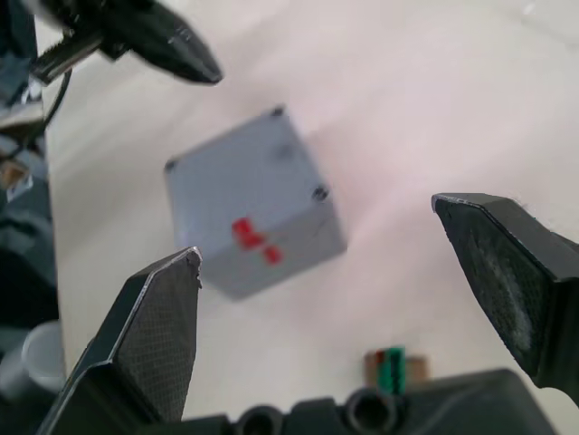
> Pixel 250,308 vs pixel 545,357: is the first one nearer the camera?
Options: No | Yes
No
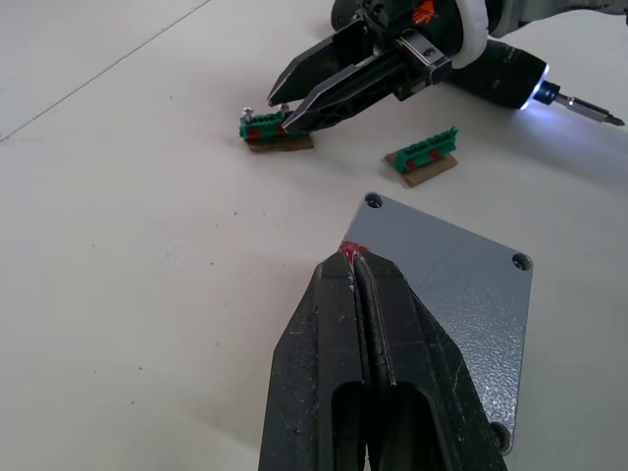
> Pixel 468,392 vs pixel 451,300: is the first one nearer the camera?
Options: Yes | No
Yes
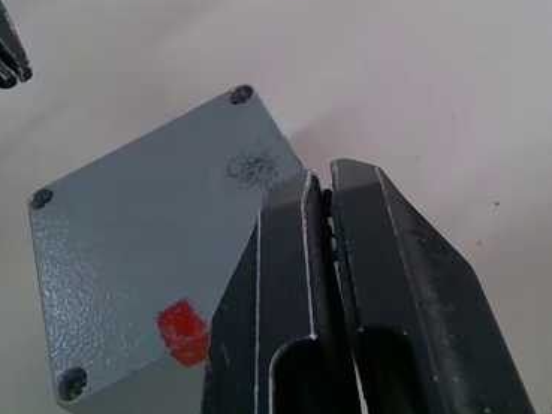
> Pixel 6,33 vs pixel 537,141: is the first one nearer the camera?
Options: No | Yes
Yes
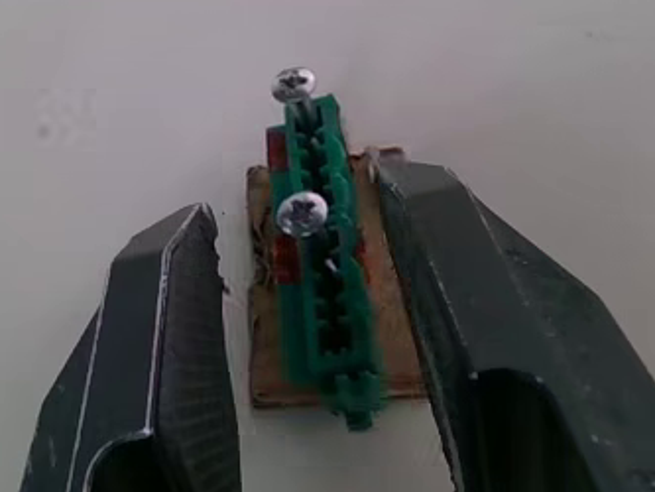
> Pixel 652,445 vs pixel 374,481: is the first one nearer the camera?
Options: No | Yes
Yes
